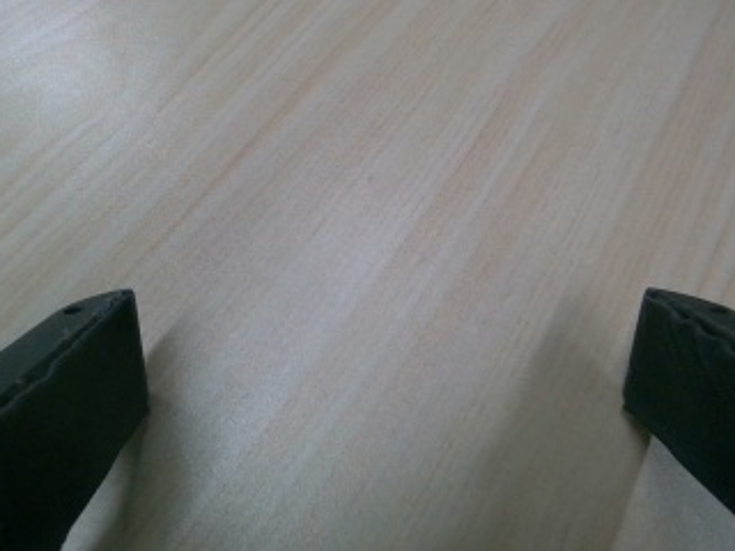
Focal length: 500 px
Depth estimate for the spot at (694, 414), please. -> 69 mm
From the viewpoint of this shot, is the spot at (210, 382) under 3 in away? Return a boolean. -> False
